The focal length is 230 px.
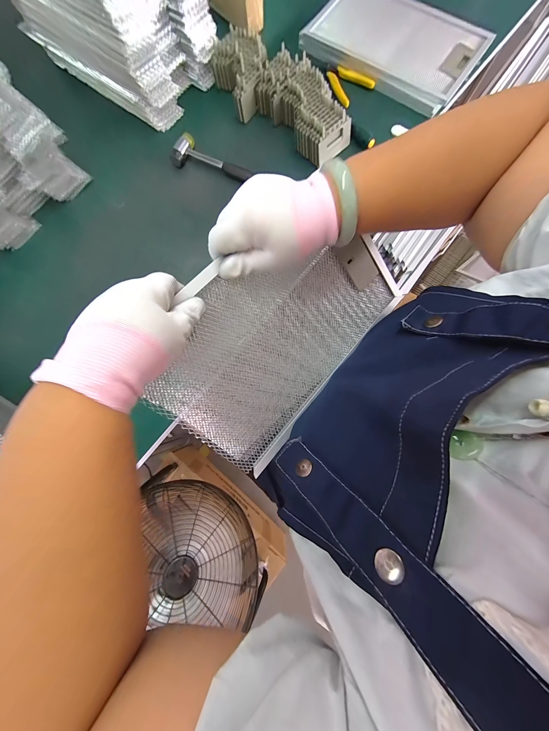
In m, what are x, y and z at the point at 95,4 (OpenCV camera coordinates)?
(-0.262, -0.529, 0.338)

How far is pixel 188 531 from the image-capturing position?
2.080 feet

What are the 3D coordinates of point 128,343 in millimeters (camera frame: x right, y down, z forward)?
(-98, -15, 156)

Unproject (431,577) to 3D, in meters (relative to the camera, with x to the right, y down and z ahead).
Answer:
(0.076, 0.102, 0.112)

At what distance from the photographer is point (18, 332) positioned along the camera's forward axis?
1.442ft

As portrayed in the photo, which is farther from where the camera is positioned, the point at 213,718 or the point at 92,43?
the point at 92,43

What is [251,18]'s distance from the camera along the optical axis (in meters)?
0.489

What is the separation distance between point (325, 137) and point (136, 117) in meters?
0.412

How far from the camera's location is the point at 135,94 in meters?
0.434

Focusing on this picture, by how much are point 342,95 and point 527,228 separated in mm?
519

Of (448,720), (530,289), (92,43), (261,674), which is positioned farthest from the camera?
(92,43)

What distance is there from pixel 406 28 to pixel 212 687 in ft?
3.313

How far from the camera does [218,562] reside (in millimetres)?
616

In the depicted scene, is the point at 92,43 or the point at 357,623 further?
the point at 92,43

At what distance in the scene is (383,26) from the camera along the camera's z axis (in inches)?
20.27

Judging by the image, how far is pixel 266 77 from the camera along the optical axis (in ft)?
1.419

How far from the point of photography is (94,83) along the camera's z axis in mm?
471

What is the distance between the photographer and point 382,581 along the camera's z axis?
0.121m

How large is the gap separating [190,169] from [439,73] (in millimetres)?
513

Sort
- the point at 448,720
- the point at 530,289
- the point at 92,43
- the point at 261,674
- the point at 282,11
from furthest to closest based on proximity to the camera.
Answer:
the point at 282,11 → the point at 92,43 → the point at 530,289 → the point at 261,674 → the point at 448,720

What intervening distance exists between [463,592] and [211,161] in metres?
0.637

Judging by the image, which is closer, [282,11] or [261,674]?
[261,674]

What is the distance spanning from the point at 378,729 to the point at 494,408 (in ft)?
0.546
